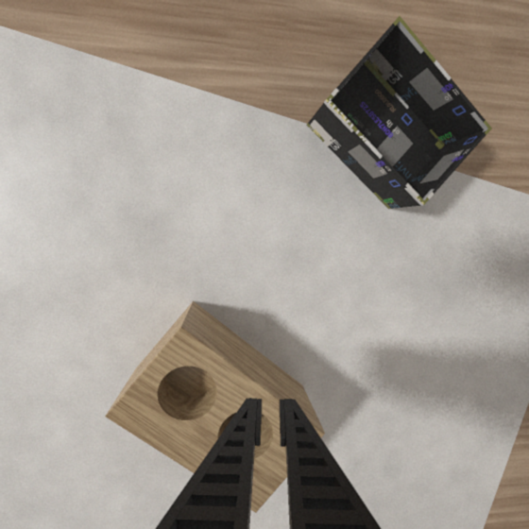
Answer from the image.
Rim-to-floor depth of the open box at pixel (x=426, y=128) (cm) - 3.5 cm
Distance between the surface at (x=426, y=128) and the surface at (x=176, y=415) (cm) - 22.8 cm
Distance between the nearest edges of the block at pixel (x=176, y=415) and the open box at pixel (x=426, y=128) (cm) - 13.0 cm
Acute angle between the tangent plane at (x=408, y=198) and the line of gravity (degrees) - 0°
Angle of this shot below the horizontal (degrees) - 80°
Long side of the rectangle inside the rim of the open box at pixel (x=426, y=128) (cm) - 7.4 cm
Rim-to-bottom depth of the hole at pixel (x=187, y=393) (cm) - 2.1 cm
